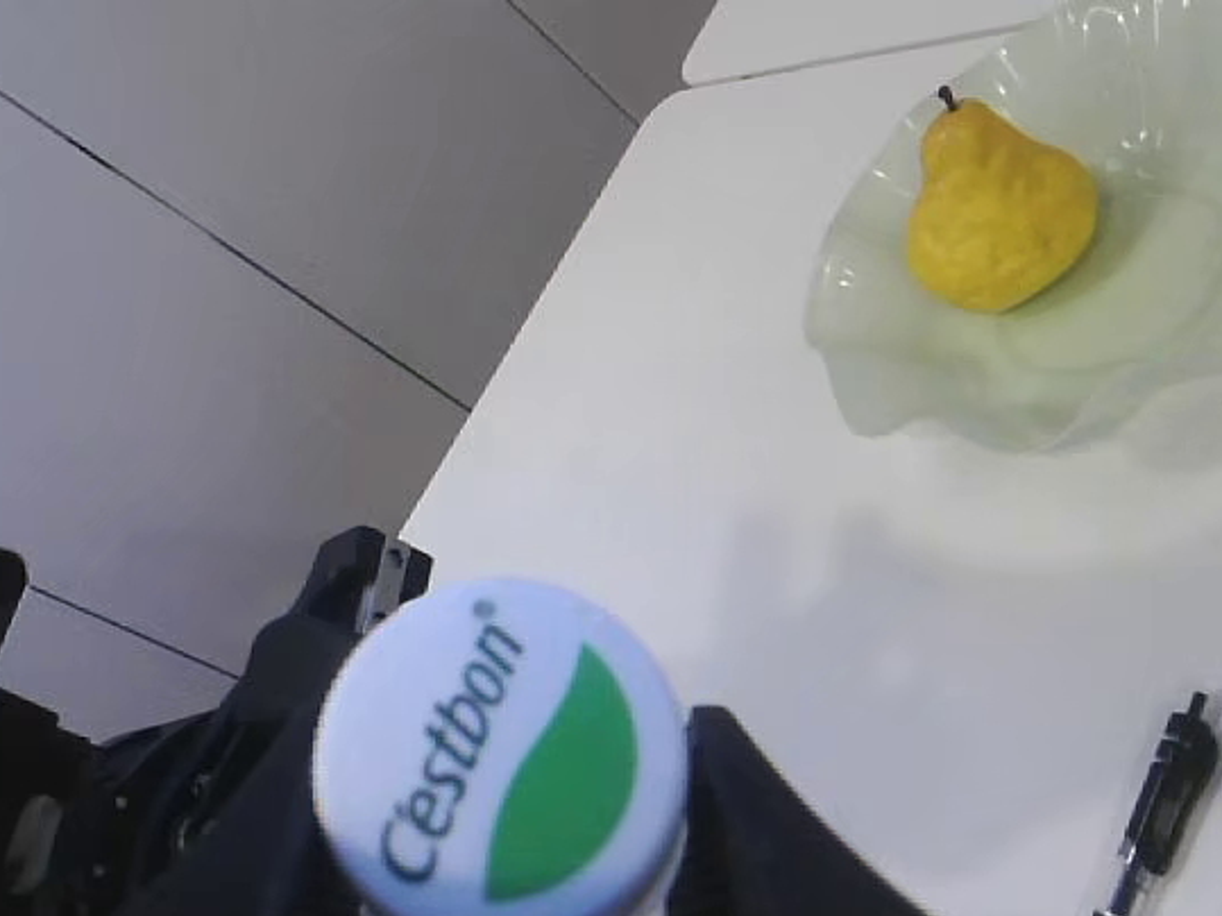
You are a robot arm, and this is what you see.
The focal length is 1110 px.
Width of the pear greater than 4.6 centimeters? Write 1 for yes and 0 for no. 1
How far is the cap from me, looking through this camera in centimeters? 9.3 centimeters
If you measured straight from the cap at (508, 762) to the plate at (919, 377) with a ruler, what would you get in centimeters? 43.1 centimeters
